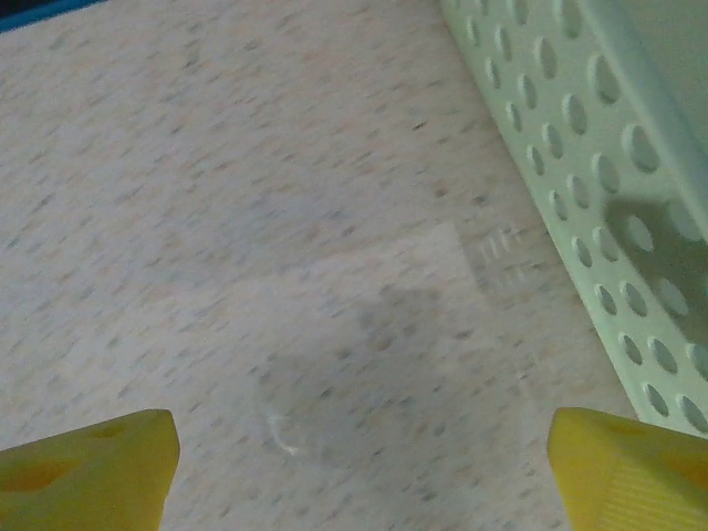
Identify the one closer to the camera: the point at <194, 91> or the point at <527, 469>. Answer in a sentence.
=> In this photo, of the point at <194, 91> and the point at <527, 469>, the one closer to the camera is the point at <527, 469>.
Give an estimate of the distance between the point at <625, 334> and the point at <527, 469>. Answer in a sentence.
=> The direct distance between the point at <625, 334> and the point at <527, 469> works out to 5.4 cm.
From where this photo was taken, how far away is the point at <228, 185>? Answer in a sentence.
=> From the viewpoint of this photo, the point at <228, 185> is 15.7 cm away.
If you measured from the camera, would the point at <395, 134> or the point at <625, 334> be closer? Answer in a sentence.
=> In this photo, of the point at <395, 134> and the point at <625, 334>, the one closer to the camera is the point at <625, 334>.
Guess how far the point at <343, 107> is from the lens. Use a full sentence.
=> The camera's distance to the point at <343, 107> comes out to 15.6 cm.
